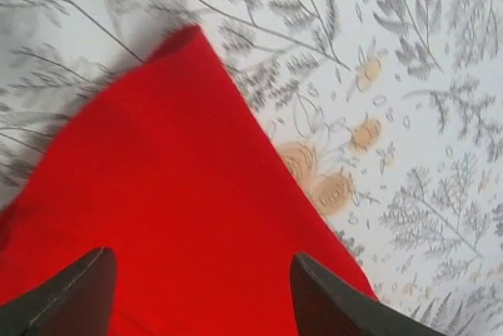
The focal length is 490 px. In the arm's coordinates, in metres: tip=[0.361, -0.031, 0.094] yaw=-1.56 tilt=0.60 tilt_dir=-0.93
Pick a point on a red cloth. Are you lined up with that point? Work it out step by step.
Red cloth: at (164, 174)
Where the gripper would land if lowered vertically: (114, 164)
Gap right in the picture ≈ 0.022 m
Gap up in the picture ≈ -0.009 m
Picture right, in the arm's axes = (cos(yaw), sin(yaw)) = (cos(-1.56), sin(-1.56)) = (0.011, -1.000)
Picture up, in the arm's axes = (-sin(yaw), cos(yaw)) = (1.000, 0.011)
Move = gap right × picture right + gap up × picture up = 0.022 × (0.011, -1.000) + (-0.009) × (1.000, 0.011) = (-0.009, -0.022) m
Target = tip + move = (0.361, -0.031) + (-0.009, -0.022) = (0.352, -0.053) m
Length of the move = √((-0.009)² + (-0.022)²) = 0.024 m
Lined up (within 0.02 m)? 0.024 ≥ 0.02, so no
